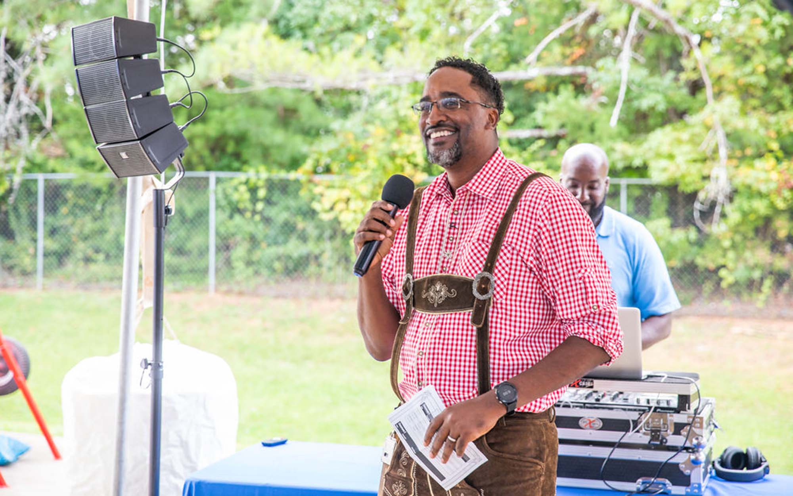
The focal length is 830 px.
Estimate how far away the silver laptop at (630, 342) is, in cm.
240.0
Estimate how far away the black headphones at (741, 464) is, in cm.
248.8
